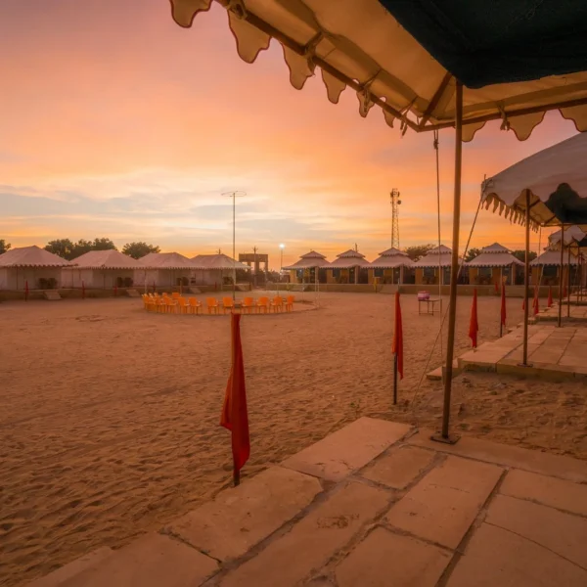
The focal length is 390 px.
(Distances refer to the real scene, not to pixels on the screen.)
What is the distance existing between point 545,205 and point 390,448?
6.91 m

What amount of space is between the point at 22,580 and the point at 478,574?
2.69 metres

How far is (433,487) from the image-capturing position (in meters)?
2.89

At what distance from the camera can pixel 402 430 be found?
4.08m

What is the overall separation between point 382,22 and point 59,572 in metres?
4.00

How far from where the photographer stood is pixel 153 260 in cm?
4181

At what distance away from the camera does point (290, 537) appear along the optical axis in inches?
94.0

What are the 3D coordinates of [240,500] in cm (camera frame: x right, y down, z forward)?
(-38, 149, 284)

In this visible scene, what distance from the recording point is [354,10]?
8.27 ft

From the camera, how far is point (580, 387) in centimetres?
588

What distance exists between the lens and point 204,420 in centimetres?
530

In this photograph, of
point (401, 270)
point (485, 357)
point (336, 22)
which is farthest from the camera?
point (401, 270)

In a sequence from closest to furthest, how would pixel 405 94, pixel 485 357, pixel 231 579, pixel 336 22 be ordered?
1. pixel 231 579
2. pixel 336 22
3. pixel 405 94
4. pixel 485 357

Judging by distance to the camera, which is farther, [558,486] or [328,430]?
[328,430]

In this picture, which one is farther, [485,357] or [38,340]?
[38,340]

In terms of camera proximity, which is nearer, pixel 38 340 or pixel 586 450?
pixel 586 450

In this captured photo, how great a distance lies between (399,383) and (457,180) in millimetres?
4090

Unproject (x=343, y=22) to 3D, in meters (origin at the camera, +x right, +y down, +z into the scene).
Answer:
(0.33, -1.79, 2.62)

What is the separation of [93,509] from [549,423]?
484cm

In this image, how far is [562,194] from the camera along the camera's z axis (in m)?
7.85

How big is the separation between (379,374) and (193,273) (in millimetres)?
44409

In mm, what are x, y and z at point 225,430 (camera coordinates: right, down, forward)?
(-840, 1699, 4879)

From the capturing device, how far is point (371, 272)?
48.0 meters
